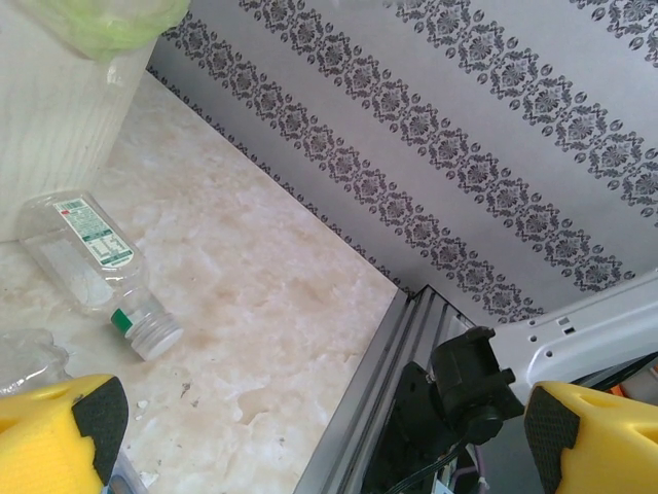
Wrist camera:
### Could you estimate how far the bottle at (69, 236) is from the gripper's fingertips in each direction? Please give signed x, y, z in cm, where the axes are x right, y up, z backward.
(-20.7, 4.6, -23.4)

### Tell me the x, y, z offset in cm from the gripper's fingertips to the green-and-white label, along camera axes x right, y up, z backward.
(-18.1, 3.7, -24.1)

